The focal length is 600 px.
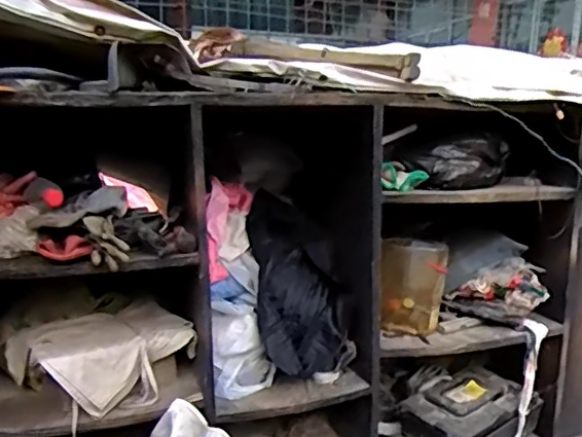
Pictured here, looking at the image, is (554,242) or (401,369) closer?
(554,242)

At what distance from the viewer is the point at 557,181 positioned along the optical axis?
139.1 cm

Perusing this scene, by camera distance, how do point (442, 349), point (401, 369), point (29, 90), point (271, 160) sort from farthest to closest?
point (401, 369) > point (271, 160) > point (442, 349) > point (29, 90)

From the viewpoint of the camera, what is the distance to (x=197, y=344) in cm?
115.7

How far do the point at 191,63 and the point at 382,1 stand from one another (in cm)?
92.4

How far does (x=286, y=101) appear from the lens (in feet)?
3.621

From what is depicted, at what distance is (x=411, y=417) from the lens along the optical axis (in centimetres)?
137.2

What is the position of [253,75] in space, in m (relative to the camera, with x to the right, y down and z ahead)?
(-0.067, -0.255, 1.121)

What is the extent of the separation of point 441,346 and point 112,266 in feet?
2.309

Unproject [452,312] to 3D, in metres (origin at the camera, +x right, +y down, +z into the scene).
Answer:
(0.380, 0.221, 1.389)

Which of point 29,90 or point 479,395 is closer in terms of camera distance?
point 29,90

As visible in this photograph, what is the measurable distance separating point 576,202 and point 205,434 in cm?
93.1

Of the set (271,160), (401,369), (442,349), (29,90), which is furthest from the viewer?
(401,369)

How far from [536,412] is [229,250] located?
832 millimetres

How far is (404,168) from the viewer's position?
4.218ft

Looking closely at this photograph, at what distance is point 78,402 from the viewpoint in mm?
1067

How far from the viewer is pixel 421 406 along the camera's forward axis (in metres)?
1.366

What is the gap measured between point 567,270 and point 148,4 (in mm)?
1251

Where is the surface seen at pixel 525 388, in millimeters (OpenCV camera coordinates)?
(536, 388, 1333)

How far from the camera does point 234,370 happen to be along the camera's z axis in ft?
4.077

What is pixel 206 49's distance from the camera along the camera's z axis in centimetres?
124.0

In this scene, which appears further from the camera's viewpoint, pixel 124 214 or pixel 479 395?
pixel 479 395

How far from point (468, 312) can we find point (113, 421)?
81.5cm
